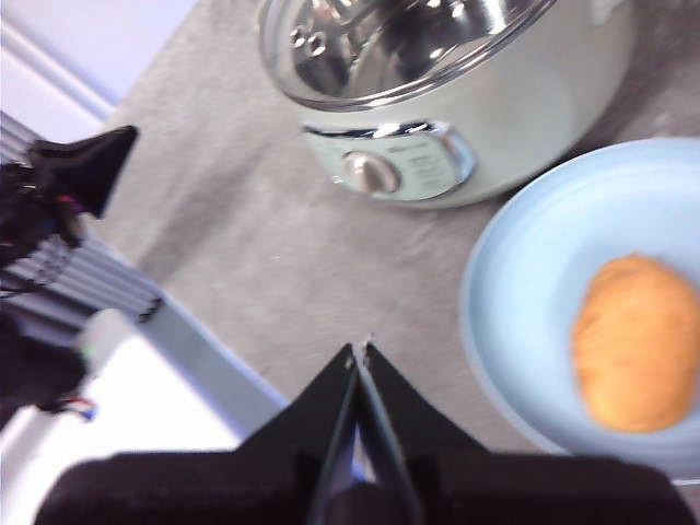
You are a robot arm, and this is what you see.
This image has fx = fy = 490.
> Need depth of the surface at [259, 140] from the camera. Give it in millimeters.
I'd say 544 millimeters.
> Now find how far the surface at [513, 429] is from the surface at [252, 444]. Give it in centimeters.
roughly 25.7 centimeters
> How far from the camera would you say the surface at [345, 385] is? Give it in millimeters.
Around 105 millimeters.
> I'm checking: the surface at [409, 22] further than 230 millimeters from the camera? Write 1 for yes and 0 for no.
1
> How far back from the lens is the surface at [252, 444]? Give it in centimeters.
8.0 centimeters, roughly.
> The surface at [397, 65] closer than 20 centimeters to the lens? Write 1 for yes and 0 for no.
0
